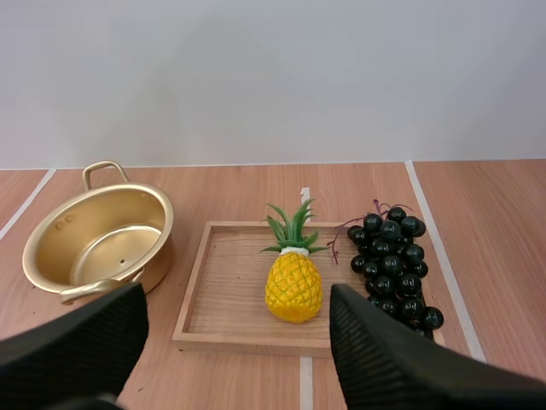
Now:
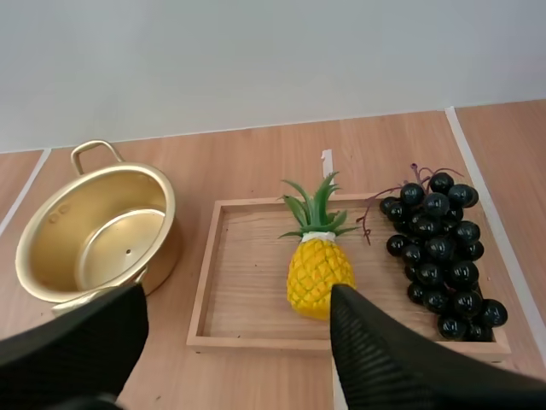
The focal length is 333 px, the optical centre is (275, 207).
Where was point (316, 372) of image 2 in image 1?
[285, 369]
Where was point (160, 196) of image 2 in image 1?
[159, 214]
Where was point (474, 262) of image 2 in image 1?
[420, 279]
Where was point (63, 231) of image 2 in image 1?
[66, 238]
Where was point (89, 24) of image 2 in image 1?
[116, 67]
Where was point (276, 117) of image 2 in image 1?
[264, 157]
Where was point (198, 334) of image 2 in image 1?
[183, 331]
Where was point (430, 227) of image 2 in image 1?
[385, 248]
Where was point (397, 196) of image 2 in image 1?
[362, 224]
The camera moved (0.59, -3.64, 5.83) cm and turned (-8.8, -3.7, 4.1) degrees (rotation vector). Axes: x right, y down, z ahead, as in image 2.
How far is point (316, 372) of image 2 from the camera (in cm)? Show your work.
In image 1: (285, 369)
Lens distortion: small
Corrected for the turn = (285, 369) rotated by (8.8, 3.7, -4.1) degrees = (315, 309)
Disparity in y = 309 - 372 = -63 px
Pixels from centre = 309 - 207 = 102 px
Depth = (focal length × move down - pixels from centre × move ahead) / disparity = (333 × (-3.64) - 102 × 5.83) / (-63) = (-1212.12 - 594.66) / (-63) = -1806.78 / (-63) = 28.7 cm
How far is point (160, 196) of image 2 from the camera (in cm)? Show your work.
In image 1: (159, 214)
Lens distortion: small
Corrected for the turn = (159, 214) rotated by (8.8, 3.7, -4.1) degrees = (181, 170)
Disparity in y = 170 - 196 = -26 px
Pixels from centre = 170 - 207 = -37 px
Depth = (focal length × move down - pixels from centre × move ahead) / disparity = (333 × (-3.64) - (-37) × 5.83) / (-26) = (-1212.12 - (-215.71)) / (-26) = -996.41 / (-26) = 38.3 cm
